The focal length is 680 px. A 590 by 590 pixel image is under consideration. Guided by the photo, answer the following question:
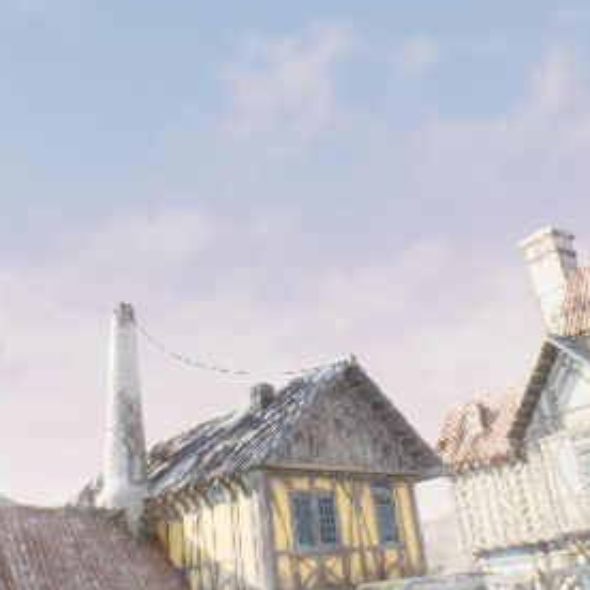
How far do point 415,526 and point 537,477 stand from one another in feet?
17.8

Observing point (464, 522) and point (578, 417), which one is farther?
point (464, 522)

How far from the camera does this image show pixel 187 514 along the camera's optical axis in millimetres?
17747

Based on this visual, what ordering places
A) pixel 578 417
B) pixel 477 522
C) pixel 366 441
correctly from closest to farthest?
pixel 366 441 < pixel 578 417 < pixel 477 522

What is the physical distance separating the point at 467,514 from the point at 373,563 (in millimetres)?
9131

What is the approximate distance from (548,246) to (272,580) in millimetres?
16705

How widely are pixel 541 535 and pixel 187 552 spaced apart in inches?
488

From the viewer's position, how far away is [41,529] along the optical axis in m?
16.7

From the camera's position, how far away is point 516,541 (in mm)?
23547

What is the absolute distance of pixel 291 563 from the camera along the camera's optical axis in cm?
1570

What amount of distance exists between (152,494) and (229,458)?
304 centimetres

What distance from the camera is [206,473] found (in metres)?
16.9

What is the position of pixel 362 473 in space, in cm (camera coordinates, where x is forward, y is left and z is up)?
(1829, -179, -493)

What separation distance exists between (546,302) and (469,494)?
769cm

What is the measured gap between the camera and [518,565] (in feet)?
78.8

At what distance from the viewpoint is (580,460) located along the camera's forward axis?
21.1 metres

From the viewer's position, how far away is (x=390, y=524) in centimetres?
1845

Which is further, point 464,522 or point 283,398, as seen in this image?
point 464,522

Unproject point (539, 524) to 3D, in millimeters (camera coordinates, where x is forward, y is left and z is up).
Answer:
(22998, -8220, -7895)

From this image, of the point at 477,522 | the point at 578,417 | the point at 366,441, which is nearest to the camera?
the point at 366,441

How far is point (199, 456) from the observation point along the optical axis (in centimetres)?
1903

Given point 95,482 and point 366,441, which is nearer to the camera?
point 366,441

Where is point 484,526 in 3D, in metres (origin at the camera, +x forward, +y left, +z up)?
(24.73, -6.85, -8.59)
